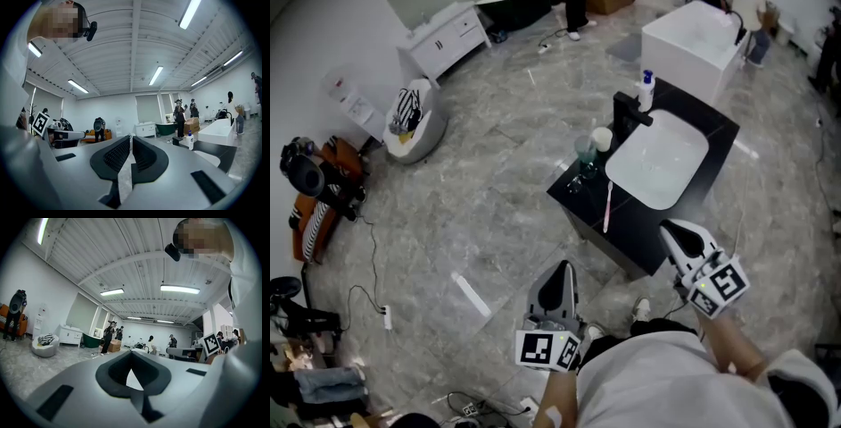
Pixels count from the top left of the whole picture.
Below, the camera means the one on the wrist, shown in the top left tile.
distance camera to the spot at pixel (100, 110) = 135.4 inches
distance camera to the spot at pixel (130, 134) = 99.1 inches
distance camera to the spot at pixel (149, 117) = 140.7 inches
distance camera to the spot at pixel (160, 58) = 65.0 inches
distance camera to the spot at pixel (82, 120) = 127.4 inches
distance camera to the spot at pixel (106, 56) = 56.5 inches
